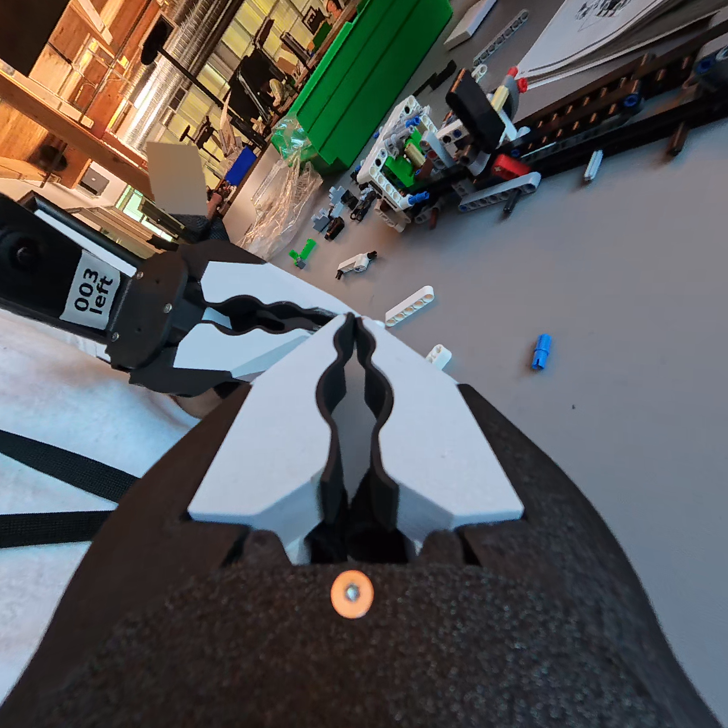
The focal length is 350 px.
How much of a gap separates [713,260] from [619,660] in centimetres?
13.5

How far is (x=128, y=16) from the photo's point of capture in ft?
15.08

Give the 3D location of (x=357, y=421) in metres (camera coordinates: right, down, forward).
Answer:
(-0.004, 0.036, 0.223)

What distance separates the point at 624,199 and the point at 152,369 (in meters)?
0.25

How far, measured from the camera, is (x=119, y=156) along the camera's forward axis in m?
3.03

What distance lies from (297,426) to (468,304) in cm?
14.6

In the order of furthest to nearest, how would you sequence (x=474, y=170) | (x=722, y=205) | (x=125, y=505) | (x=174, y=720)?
(x=474, y=170) → (x=722, y=205) → (x=125, y=505) → (x=174, y=720)

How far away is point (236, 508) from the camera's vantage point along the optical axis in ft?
0.21

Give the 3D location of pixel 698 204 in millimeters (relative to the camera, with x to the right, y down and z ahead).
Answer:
(125, -60, 131)

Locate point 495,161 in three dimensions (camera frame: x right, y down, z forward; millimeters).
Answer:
(79, -122, 206)

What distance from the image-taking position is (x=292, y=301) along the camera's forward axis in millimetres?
164

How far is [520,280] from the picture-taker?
177 millimetres

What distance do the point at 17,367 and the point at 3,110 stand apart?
20.275 feet

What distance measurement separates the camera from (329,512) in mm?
77

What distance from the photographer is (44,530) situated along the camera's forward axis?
210mm

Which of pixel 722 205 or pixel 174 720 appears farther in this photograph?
pixel 722 205

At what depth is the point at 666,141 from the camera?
0.15 meters

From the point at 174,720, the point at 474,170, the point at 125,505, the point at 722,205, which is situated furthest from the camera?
the point at 474,170

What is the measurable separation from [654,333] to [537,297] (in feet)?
0.17

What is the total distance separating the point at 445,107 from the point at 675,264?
32.6cm

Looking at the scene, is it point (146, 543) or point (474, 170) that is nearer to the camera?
point (146, 543)

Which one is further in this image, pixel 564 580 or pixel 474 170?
pixel 474 170

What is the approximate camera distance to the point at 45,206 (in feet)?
1.99
